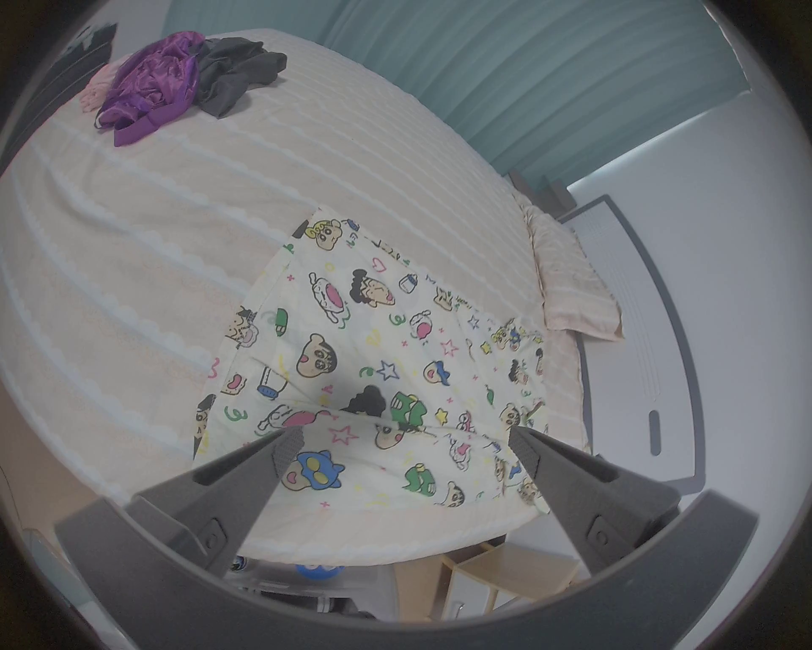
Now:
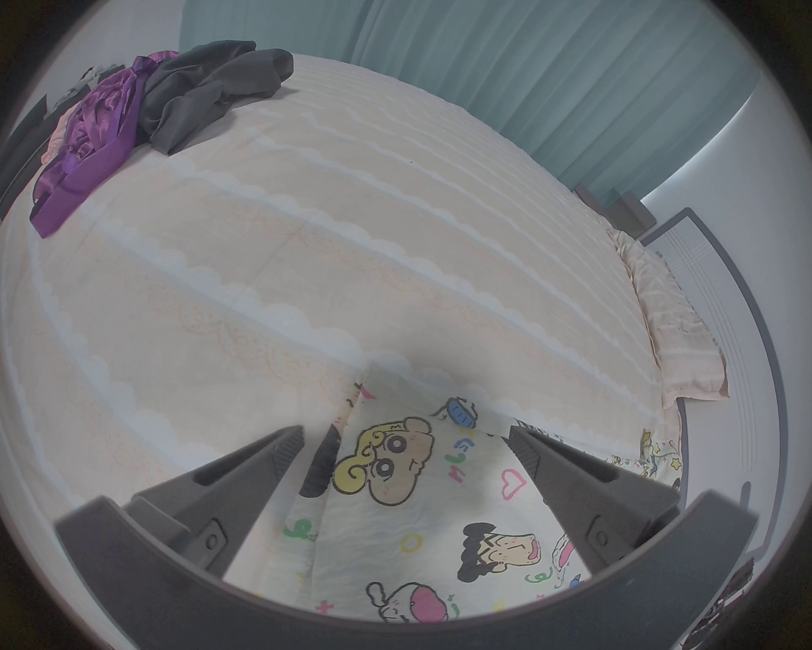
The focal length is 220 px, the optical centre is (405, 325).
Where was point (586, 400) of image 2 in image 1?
[438, 263]
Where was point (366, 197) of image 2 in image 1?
[325, 155]
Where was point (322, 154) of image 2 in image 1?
[304, 131]
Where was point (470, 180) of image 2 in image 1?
[388, 152]
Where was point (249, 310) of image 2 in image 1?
[278, 186]
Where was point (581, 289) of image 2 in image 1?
[456, 220]
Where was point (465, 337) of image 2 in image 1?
[362, 212]
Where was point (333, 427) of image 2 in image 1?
[306, 220]
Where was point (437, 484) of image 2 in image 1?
[342, 247]
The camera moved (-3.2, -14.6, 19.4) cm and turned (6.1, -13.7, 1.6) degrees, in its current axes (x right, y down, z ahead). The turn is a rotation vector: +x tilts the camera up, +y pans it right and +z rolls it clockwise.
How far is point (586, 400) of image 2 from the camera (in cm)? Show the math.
In image 1: (438, 263)
Lens distortion: too large to triangulate
Estimated depth: about 17.1 cm
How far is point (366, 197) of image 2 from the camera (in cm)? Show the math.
In image 1: (325, 155)
Lens distortion: too large to triangulate
Estimated depth: about 16.5 cm
